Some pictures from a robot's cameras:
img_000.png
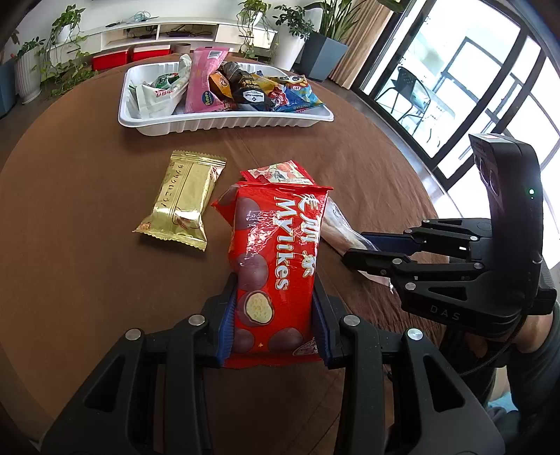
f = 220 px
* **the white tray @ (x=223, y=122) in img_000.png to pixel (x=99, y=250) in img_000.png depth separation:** 0.095 meters
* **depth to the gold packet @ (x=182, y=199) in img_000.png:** 0.139 meters
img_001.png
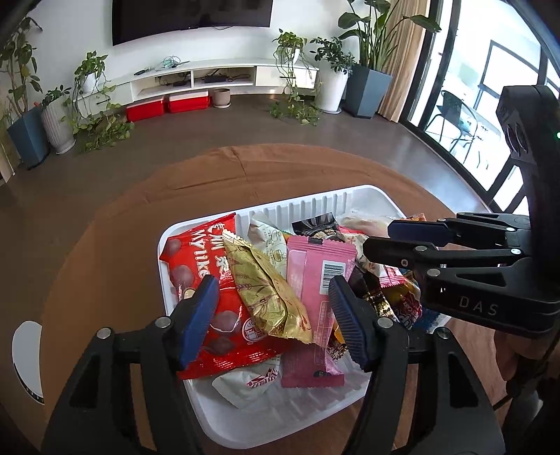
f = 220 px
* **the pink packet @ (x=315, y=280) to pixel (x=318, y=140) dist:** 1.424 meters
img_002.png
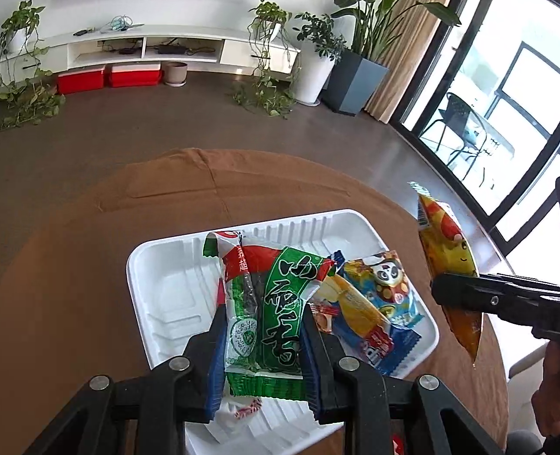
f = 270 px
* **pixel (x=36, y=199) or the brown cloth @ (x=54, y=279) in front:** the brown cloth @ (x=54, y=279)
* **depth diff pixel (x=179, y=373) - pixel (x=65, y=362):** -0.083 meters
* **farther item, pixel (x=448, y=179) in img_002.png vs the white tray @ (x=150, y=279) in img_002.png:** pixel (x=448, y=179) in img_002.png
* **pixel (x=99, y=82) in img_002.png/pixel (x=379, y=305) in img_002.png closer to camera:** pixel (x=379, y=305) in img_002.png
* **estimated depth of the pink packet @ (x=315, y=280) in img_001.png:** 0.130 meters
